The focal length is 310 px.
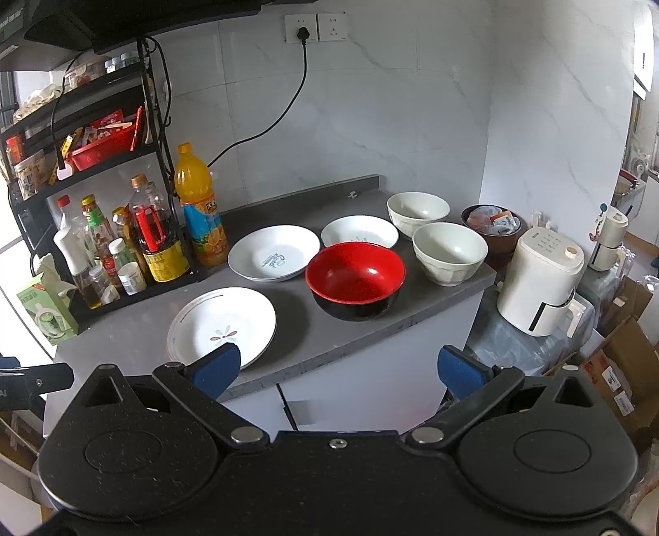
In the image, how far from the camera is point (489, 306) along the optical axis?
33.91 inches

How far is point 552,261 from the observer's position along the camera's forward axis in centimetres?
62.4

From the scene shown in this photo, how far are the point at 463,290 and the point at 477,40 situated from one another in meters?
0.949

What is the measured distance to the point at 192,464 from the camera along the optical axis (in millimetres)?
43

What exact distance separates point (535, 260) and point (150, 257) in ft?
2.951

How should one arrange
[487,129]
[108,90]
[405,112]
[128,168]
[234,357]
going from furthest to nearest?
[487,129] > [405,112] > [128,168] > [108,90] > [234,357]

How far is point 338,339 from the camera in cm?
49.9

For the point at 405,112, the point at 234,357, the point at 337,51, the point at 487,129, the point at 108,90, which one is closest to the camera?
the point at 234,357

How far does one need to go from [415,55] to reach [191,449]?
40.81 inches

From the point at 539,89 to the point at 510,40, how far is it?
0.749ft

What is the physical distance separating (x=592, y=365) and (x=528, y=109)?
90.7 centimetres

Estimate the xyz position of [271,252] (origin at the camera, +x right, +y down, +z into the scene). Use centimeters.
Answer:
(-15.0, -4.6, 69.6)

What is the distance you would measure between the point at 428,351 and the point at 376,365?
15.0 centimetres

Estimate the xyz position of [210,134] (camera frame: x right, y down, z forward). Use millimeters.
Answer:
(-314, -344, 662)

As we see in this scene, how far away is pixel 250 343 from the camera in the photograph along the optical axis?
487 millimetres

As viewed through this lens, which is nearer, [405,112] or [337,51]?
[337,51]

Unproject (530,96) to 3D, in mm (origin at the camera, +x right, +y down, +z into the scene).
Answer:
(700, -637, 805)

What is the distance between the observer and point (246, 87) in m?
0.634

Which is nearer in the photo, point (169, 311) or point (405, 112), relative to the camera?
point (169, 311)

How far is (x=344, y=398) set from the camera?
61.1 centimetres

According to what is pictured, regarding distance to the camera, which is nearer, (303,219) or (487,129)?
(303,219)

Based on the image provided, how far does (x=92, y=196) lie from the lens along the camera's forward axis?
0.489 m

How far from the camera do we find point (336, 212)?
847mm
